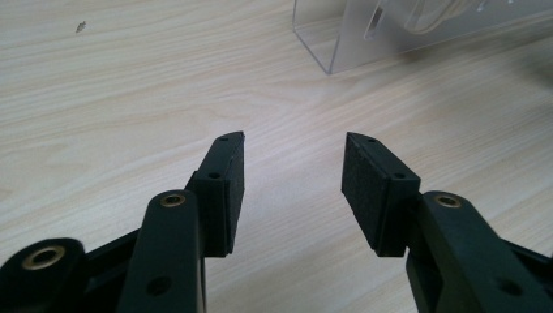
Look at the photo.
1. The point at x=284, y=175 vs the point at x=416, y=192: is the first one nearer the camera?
nope
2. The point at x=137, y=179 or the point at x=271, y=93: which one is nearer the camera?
the point at x=137, y=179
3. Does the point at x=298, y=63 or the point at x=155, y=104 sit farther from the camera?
the point at x=298, y=63
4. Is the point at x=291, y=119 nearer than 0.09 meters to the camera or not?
nope
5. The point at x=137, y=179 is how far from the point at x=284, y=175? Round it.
~0.09 meters
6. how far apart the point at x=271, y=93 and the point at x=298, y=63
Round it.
~0.04 meters
